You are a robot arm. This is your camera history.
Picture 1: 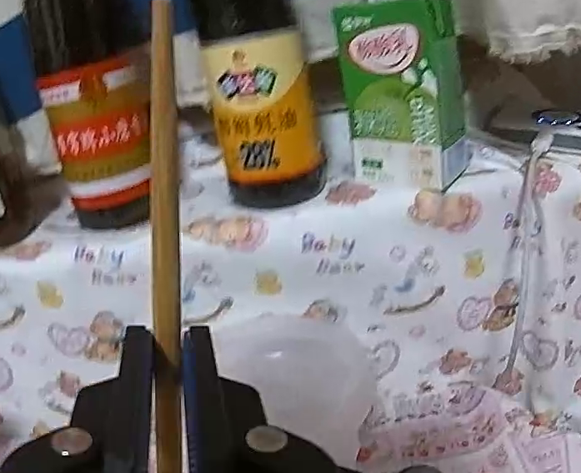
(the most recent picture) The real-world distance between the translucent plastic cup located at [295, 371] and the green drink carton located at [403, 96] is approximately 159 millimetres.
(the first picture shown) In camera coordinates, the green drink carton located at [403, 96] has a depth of 278 millimetres.
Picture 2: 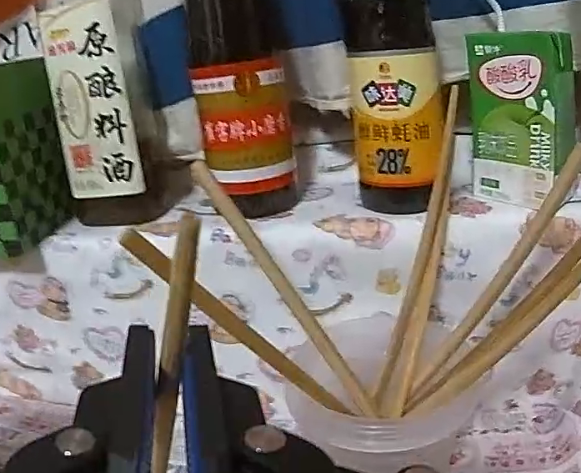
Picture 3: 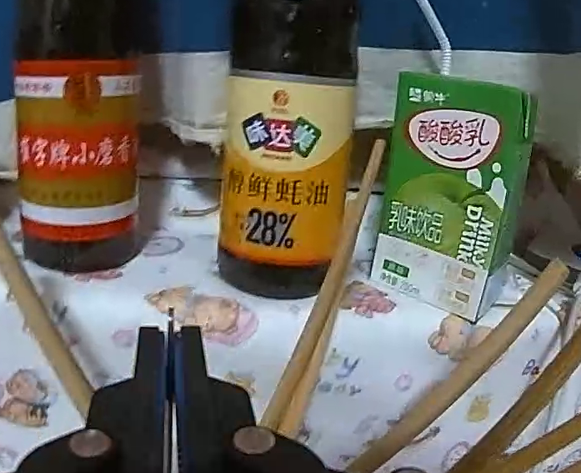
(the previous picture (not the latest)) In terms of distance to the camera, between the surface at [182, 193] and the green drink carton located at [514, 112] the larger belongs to the surface at [182, 193].
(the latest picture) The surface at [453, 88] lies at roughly 218 millimetres from the camera.
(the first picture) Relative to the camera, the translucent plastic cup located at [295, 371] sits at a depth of 250 millimetres.
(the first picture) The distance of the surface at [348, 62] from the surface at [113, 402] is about 252 millimetres.
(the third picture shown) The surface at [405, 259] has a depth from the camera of 252 millimetres.
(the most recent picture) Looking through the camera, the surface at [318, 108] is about 205 millimetres away.
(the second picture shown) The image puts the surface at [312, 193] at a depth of 372 millimetres.
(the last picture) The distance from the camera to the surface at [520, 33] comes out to 247 millimetres.
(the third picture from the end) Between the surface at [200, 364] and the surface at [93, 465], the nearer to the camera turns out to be the surface at [93, 465].
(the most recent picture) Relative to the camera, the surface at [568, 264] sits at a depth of 273 millimetres.
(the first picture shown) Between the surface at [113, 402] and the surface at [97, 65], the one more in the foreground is the surface at [113, 402].
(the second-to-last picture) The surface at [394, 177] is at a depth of 309 millimetres.
